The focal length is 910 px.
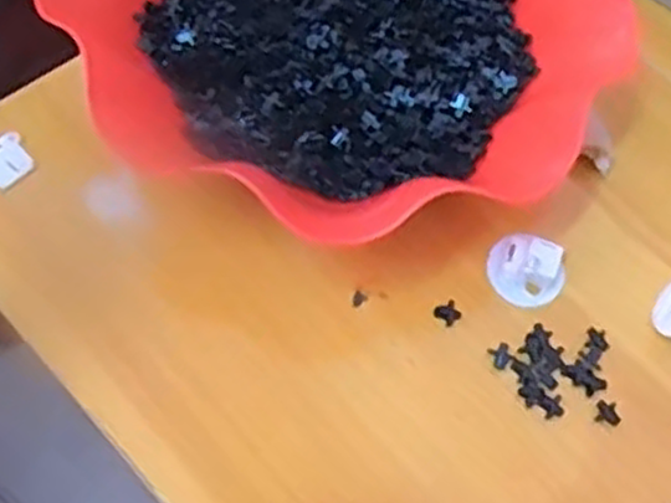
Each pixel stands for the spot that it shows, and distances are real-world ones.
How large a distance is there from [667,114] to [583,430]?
0.155 metres

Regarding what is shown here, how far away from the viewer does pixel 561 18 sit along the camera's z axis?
0.382 metres

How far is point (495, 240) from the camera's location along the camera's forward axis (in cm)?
38.2

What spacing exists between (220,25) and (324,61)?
45 mm

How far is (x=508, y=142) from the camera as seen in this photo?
0.365 metres

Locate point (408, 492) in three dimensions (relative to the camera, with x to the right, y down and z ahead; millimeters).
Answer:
(28, 91, 351)

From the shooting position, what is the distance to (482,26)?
0.394 m

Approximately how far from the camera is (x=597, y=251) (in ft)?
1.257

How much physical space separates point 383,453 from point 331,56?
6.46 inches

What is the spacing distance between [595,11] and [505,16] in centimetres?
4.5

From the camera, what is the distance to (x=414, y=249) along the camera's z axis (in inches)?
14.88

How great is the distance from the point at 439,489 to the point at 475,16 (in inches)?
7.89

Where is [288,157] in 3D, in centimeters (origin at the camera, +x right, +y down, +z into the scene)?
(-1.8, -3.8, 37.1)

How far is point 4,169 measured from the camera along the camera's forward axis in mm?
375

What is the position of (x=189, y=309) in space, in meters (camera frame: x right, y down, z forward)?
(-0.058, 0.023, 0.381)

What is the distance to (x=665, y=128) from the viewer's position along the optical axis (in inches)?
16.06

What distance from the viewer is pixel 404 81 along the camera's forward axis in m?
0.392

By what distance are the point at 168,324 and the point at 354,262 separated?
8.1cm
